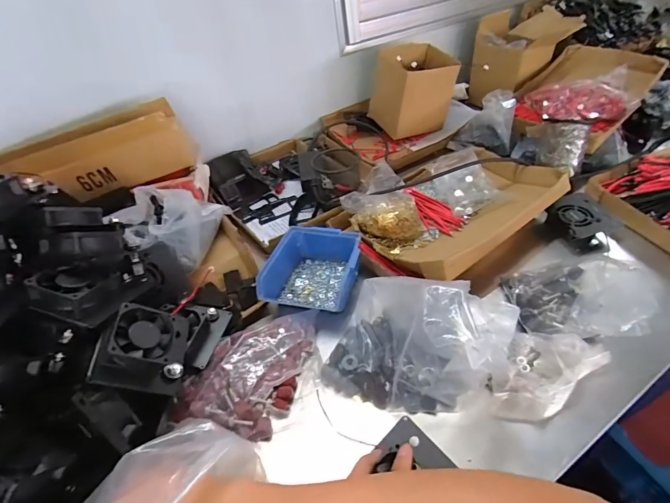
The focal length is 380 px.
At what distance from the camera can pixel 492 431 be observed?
15.54 inches

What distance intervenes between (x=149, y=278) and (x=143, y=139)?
25.2cm

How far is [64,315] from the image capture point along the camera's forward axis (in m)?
0.401

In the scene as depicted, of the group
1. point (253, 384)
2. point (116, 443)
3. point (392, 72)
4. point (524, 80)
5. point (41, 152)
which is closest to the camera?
point (116, 443)

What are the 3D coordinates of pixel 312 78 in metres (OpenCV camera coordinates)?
(-0.050, -0.396, 0.876)

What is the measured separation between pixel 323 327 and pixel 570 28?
3.161ft

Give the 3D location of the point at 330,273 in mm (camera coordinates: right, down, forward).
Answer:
(-5, 35, 609)

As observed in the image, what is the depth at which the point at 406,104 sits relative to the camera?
2.609ft

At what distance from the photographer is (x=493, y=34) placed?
957 millimetres

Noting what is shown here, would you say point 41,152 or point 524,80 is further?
point 524,80

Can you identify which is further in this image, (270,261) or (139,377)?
(270,261)

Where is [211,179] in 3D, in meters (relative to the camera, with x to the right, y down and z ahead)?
(-0.244, -0.143, 0.780)

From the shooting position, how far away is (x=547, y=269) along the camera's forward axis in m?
0.489

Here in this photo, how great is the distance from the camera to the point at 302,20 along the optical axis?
81.1cm

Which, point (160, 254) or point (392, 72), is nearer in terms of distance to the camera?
point (160, 254)

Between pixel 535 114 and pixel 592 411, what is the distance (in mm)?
648

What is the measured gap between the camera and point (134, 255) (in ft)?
1.606

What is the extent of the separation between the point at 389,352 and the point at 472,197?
365 mm

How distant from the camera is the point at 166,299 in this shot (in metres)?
0.525

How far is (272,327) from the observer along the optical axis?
1.704 feet

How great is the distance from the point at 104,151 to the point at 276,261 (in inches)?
12.94

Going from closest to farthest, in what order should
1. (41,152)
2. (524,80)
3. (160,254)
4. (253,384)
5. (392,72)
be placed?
(253,384) < (160,254) < (41,152) < (392,72) < (524,80)

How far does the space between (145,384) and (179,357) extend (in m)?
0.048
